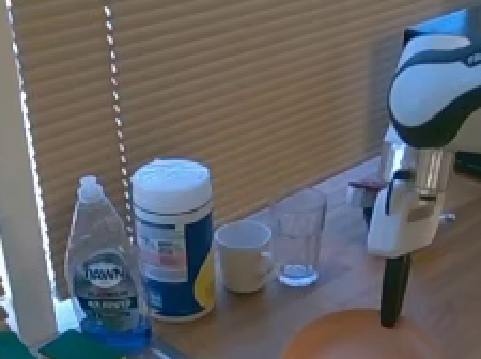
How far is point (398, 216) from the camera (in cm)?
95.1
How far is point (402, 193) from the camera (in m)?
0.957
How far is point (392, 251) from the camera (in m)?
0.958
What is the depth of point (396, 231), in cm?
95.2
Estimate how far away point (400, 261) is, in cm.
103.2
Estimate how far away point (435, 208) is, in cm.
110.1
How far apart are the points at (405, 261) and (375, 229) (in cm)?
9.5
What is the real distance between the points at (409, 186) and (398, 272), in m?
0.108
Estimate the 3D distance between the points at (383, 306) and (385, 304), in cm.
0.4
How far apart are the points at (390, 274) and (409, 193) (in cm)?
12.2
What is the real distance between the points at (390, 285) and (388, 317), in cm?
4.2
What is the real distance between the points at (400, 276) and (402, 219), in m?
0.105
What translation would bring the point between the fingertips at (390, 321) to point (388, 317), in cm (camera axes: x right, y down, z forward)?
-0.4, -0.6, -0.9
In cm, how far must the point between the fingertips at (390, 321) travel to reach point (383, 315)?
1.4
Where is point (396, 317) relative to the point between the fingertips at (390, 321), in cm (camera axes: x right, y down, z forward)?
0.5, -0.6, -1.4
